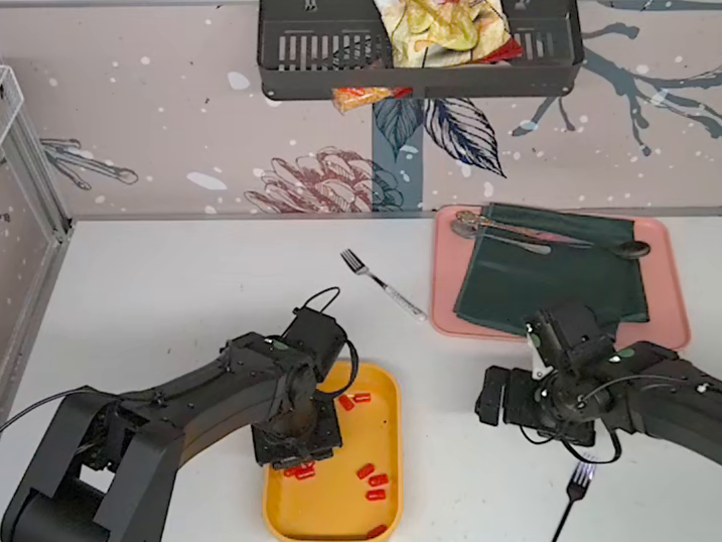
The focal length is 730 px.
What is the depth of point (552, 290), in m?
1.14
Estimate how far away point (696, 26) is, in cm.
105.7
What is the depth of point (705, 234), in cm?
120.7
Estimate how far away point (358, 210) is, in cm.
126.3
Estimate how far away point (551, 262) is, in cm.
116.7
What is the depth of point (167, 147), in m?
1.17
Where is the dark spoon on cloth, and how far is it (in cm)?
(472, 223), 120.9 cm
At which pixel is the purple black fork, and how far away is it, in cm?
(582, 477), 92.8 cm
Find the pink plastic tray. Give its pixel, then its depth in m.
(665, 328), 1.079 m
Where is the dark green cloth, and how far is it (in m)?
(506, 283), 1.149 m
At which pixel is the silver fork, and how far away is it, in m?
(417, 311), 1.101 m
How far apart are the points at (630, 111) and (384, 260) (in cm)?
45.7
